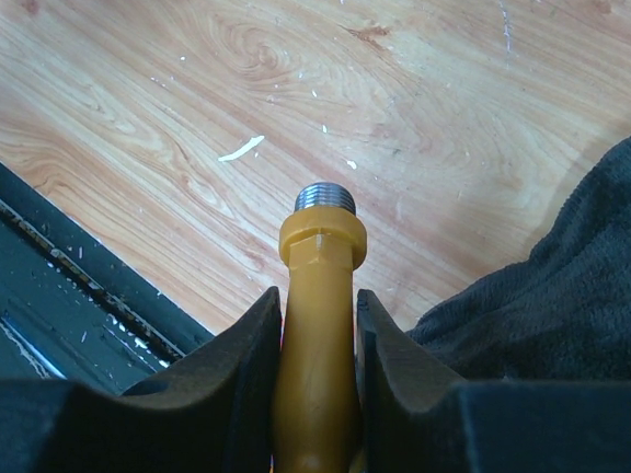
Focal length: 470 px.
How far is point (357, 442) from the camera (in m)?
0.10
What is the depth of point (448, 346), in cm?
19.0
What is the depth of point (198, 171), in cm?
29.7
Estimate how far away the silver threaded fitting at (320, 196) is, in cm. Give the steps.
True size ≈ 1.8 cm
Endpoints: (298, 196), (353, 198)
Apparent size = √((353 − 298)² + (198 − 196)²) = 55 px
Distance = focal length × true size / apparent size = 470 × 1.8 / 55 = 15.4 cm
